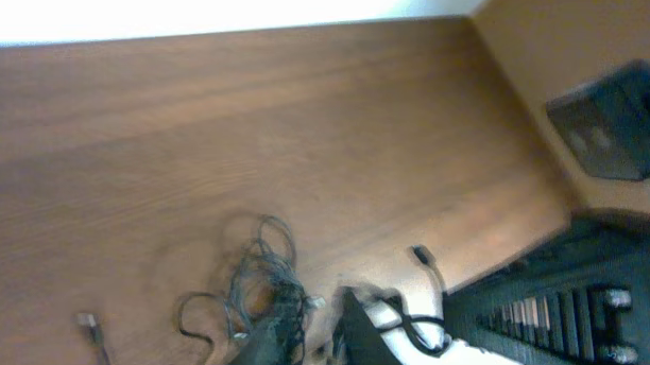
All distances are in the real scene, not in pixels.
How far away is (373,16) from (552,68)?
1.445 feet

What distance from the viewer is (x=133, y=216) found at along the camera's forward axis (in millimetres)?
395

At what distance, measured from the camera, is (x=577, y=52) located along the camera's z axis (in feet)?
2.434

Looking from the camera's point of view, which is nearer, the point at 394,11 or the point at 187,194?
the point at 187,194

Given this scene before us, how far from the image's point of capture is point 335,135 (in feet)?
1.860

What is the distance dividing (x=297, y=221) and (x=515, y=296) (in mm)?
368

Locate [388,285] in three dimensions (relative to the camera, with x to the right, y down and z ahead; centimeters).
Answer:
(9.3, 15.2, 50.6)

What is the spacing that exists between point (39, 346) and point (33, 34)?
1.160 feet

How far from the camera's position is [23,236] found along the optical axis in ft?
1.137

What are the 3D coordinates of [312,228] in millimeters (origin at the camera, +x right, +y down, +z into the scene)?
(-17, 65, 488)

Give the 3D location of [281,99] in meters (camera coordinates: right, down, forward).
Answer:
(-0.068, -0.132, 0.548)

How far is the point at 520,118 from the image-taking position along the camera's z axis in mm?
833

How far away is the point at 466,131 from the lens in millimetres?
721

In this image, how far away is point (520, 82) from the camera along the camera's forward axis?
0.856 m

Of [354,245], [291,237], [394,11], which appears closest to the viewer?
[291,237]

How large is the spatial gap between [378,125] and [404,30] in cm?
28.8

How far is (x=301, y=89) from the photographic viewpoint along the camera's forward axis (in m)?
0.571

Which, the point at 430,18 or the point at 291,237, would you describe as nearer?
the point at 291,237

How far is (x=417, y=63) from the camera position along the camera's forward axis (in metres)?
0.738

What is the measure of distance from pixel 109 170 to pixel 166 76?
15.5cm

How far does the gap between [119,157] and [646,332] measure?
47.1 cm

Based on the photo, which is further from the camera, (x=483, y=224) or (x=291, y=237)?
(x=483, y=224)

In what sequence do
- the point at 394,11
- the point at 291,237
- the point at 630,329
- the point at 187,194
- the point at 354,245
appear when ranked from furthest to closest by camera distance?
1. the point at 394,11
2. the point at 354,245
3. the point at 291,237
4. the point at 187,194
5. the point at 630,329
